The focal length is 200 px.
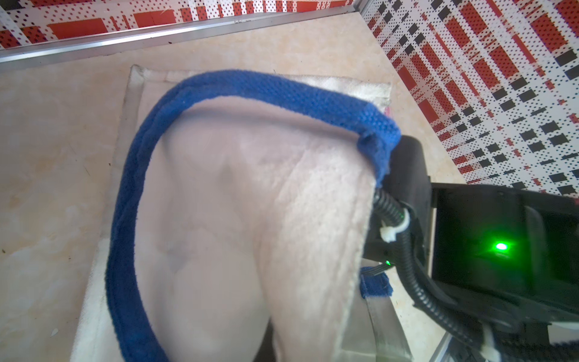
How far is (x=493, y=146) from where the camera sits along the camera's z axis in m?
0.53

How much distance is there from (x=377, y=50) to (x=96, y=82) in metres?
0.65

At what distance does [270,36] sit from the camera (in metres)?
0.47

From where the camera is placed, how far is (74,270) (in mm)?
249

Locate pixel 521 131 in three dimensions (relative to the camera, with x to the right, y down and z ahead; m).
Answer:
(0.551, -0.105, 0.480)

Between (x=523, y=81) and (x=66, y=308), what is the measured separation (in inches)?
34.41

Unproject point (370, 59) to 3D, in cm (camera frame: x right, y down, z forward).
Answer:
(22.2, -30.8, 56.2)

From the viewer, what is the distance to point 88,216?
0.877 ft

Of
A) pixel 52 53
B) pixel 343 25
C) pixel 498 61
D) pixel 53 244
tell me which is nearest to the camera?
pixel 53 244

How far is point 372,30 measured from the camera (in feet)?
2.11

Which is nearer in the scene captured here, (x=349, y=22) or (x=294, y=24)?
(x=294, y=24)

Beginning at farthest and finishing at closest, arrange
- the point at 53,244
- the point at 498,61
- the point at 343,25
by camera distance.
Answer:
the point at 343,25, the point at 498,61, the point at 53,244

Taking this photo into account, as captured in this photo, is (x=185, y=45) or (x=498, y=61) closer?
(x=185, y=45)

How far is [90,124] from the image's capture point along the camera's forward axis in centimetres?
29.9

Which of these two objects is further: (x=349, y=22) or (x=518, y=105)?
(x=349, y=22)

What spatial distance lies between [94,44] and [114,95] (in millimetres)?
102

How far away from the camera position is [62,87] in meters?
0.30

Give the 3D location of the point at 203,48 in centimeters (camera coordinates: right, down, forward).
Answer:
(-17.1, -23.9, 39.9)

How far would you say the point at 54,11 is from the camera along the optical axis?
0.30 meters

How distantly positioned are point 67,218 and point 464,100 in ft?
2.75

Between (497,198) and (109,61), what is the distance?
0.52 metres

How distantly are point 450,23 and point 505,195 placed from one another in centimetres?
57.9

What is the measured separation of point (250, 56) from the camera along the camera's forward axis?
0.43m
